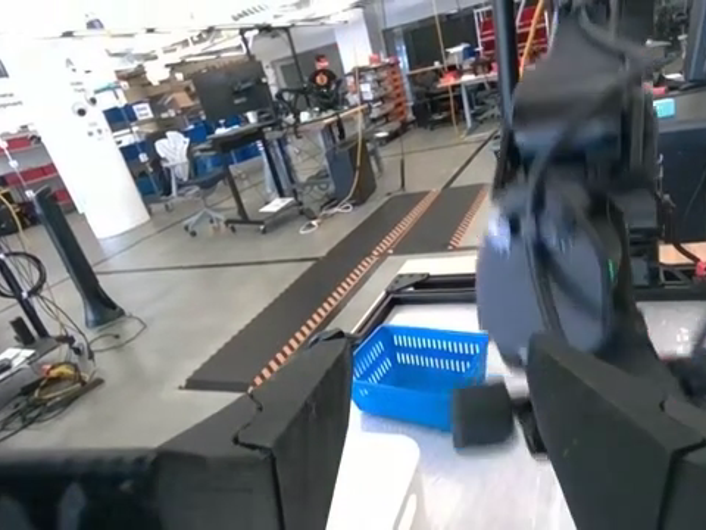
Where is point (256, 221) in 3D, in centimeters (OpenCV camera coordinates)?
(-85.0, -38.8, 437.7)

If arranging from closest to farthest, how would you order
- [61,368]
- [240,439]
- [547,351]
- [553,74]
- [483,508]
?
[240,439] < [547,351] < [553,74] < [483,508] < [61,368]

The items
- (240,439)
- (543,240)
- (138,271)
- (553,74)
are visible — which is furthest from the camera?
(138,271)

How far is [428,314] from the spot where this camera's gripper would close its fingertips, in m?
0.622

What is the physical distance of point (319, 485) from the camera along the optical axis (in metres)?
0.077

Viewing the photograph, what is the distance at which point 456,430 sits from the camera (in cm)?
28.9

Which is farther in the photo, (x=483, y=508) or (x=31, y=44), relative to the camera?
(x=31, y=44)

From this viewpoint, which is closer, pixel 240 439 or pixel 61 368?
pixel 240 439

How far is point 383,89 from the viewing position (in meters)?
5.169

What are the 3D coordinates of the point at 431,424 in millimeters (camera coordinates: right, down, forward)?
(84, 169, 496)

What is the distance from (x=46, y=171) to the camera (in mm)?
4989

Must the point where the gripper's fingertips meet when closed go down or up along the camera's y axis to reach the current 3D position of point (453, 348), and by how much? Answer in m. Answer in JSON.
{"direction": "down", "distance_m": 0.080}

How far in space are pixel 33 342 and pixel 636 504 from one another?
361.3 centimetres

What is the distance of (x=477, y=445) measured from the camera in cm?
28.6

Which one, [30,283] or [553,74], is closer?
[553,74]

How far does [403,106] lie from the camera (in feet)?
17.429

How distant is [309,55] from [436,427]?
5265mm

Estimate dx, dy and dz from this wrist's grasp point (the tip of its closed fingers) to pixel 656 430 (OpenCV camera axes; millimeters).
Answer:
(20, 2, -49)

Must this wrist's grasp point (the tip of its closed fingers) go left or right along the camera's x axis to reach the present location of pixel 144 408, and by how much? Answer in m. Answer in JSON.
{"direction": "left", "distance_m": 0.986}

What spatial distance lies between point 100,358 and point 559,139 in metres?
3.195

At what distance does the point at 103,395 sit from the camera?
2.531 meters

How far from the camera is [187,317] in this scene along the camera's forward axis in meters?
3.147

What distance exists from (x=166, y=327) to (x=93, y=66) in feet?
10.440

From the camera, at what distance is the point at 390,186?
469.5 centimetres

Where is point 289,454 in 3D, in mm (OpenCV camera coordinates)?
(-8, 25, 63)

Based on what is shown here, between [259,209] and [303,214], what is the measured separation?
1.560 ft

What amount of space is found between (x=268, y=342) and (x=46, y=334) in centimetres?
152.3
